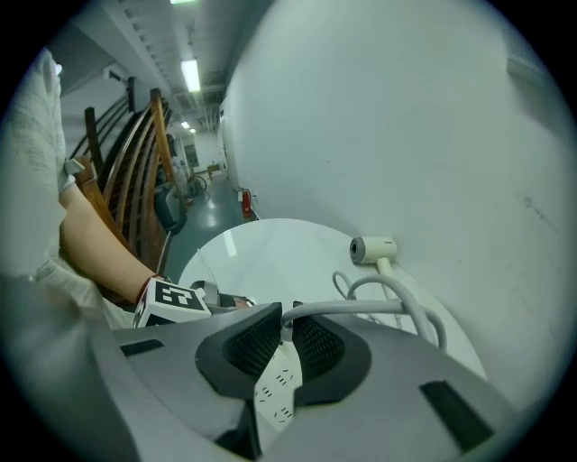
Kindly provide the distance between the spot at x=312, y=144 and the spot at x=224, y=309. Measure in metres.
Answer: 0.617 metres
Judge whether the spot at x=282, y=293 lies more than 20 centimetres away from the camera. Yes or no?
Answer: Yes
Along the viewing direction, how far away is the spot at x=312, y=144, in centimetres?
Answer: 50.8 centimetres
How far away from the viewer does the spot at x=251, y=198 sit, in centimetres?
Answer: 171.7 centimetres
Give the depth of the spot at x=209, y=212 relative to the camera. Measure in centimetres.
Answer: 207.4 centimetres
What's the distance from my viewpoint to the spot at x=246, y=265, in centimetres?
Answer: 35.8 centimetres
